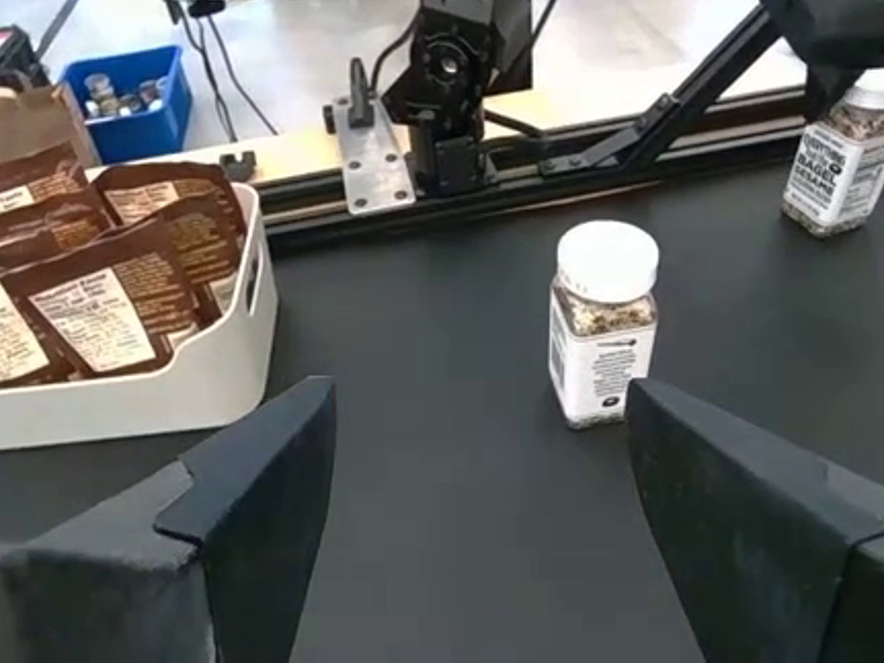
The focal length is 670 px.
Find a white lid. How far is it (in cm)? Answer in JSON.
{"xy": [608, 253], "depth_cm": 30.4}
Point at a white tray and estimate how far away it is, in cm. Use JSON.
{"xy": [197, 395], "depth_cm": 36.1}
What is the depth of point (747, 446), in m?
0.078
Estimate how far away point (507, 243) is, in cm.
47.7
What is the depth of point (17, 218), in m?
0.348
